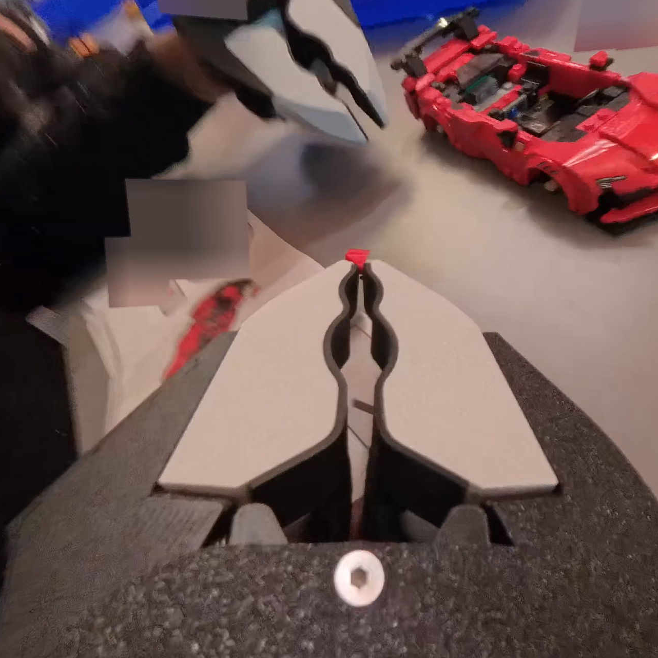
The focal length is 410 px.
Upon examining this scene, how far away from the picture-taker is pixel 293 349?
0.301ft

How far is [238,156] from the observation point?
0.357 meters

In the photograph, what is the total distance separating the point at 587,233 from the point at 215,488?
17.8 centimetres

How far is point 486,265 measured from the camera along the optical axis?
18.5 centimetres

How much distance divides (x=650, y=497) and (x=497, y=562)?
0.098ft

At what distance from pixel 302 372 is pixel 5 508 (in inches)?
8.07

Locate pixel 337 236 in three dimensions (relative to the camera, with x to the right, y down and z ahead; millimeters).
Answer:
(7, -56, 242)

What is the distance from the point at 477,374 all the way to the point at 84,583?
7.0 centimetres

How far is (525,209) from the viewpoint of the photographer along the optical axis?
0.190m

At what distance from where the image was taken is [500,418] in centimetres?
7.4

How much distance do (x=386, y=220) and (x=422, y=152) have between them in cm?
5.9

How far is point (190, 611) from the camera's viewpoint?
0.052 metres

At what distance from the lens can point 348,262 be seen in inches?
4.86

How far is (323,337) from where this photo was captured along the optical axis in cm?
9.5

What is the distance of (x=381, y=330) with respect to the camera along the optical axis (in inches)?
3.84

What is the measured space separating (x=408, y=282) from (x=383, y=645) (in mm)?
81

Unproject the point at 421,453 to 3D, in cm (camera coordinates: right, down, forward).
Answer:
(1.6, 2.0, 7.0)

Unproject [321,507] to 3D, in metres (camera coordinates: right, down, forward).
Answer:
(-0.001, 0.065, 0.160)
